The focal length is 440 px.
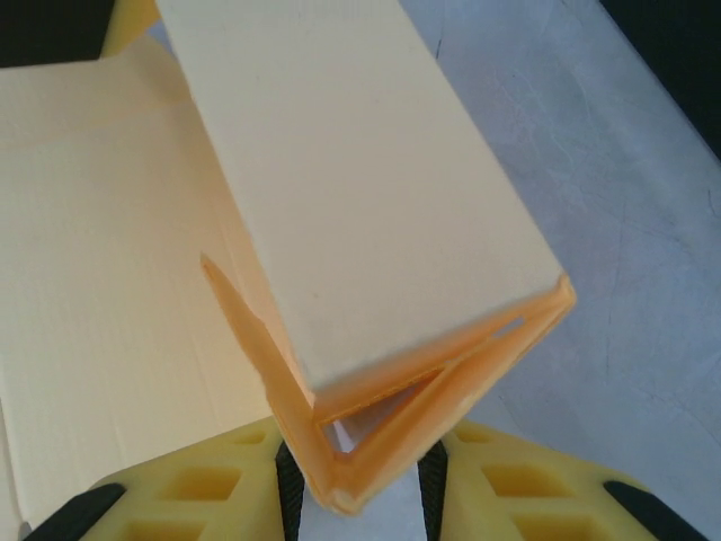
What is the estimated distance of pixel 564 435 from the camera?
0.481 ft

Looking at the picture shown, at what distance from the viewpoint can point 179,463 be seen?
70 millimetres

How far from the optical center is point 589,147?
172mm

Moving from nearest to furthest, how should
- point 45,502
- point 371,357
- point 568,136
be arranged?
point 371,357, point 45,502, point 568,136

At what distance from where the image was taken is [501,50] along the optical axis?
7.38 inches

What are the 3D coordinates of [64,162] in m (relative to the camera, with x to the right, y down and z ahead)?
(-0.122, -0.046, 0.183)

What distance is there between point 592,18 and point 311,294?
0.199 meters

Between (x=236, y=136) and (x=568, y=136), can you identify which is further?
(x=568, y=136)

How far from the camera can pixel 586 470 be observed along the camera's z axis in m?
0.065

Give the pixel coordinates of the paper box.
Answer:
(349, 192)

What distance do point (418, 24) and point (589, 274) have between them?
130mm

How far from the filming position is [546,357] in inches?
6.05

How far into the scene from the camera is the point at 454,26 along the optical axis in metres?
0.193

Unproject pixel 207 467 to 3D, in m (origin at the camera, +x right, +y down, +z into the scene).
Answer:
(-0.024, 0.031, 0.070)

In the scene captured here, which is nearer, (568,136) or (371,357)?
(371,357)

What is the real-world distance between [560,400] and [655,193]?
86mm

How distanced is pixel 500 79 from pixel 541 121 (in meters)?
0.025

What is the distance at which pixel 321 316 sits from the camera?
0.060 m
